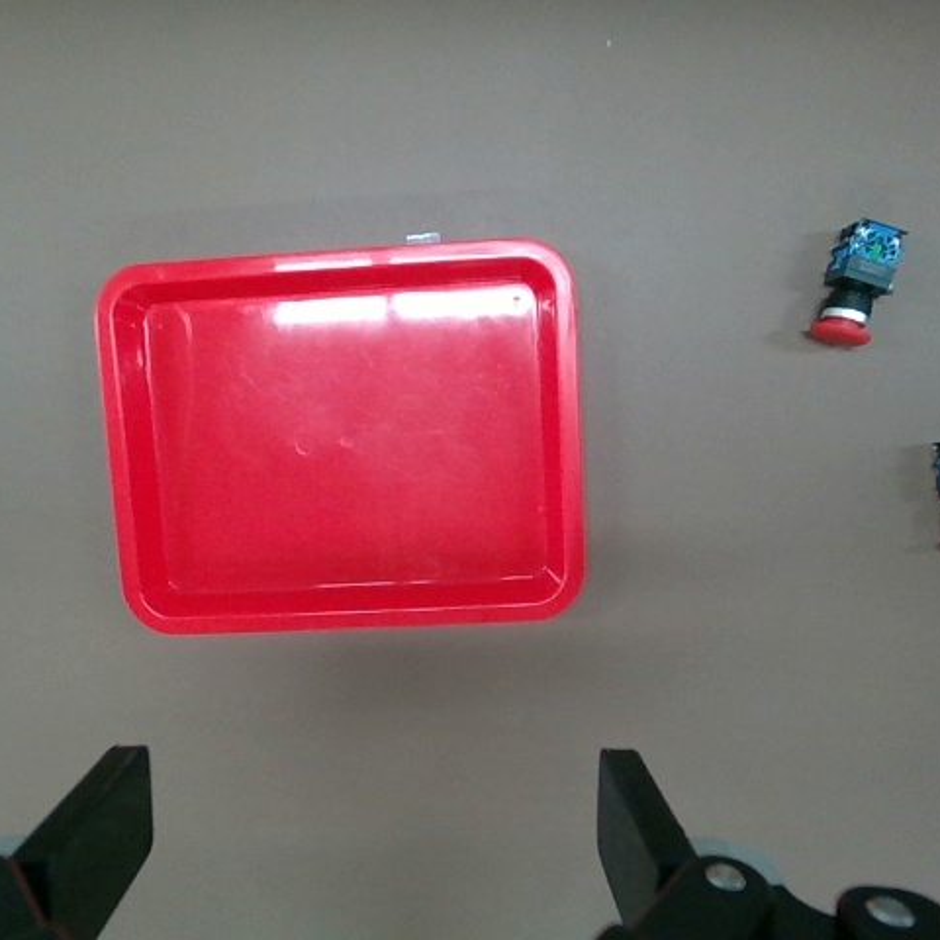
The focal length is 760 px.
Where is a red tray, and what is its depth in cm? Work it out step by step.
Pixel: (341, 257)
Edges: (108, 451), (581, 427)
Span in the image = √((581 - 108)² + (451 - 427)²) = 474 px
Real span ≈ 34.0 cm
Distance from the camera = focal length × real span / span in the image = 760 × 34.0 / 474 = 54.5 cm
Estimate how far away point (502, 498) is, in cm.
56.8
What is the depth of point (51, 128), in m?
0.552
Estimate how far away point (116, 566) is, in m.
0.593
